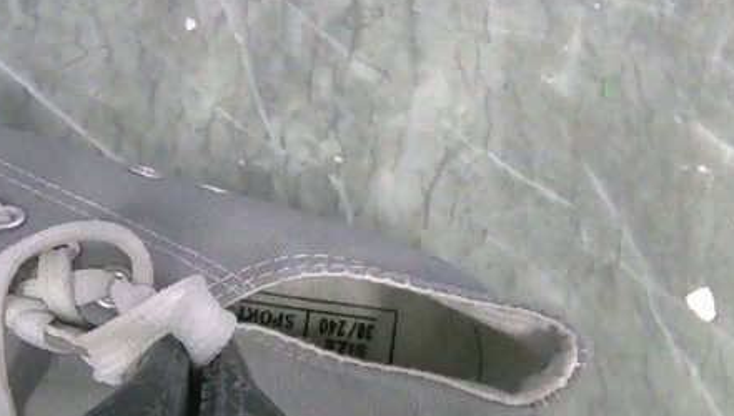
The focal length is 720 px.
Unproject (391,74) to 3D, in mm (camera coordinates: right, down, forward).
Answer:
(7, -42, 236)

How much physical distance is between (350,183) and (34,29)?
0.361 feet

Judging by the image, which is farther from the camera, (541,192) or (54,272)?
(541,192)

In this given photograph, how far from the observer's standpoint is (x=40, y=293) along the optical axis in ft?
0.433

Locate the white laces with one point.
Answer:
(49, 287)

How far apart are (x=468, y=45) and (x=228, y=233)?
118mm

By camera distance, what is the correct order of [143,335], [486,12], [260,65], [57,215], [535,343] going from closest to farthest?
1. [143,335]
2. [57,215]
3. [535,343]
4. [260,65]
5. [486,12]

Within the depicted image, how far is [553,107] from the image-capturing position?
246 mm

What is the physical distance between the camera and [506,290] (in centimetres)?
22.8

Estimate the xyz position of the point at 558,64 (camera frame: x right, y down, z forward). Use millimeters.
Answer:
(60, -46, 250)

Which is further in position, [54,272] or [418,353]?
[418,353]

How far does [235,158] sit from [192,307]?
103 mm

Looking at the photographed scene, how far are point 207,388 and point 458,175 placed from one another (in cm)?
14.0

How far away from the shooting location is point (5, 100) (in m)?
0.207

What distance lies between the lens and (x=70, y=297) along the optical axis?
133 mm

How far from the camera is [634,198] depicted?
0.801 feet

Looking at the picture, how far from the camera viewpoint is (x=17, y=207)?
0.501 feet

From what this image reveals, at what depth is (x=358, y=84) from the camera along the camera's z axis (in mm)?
233
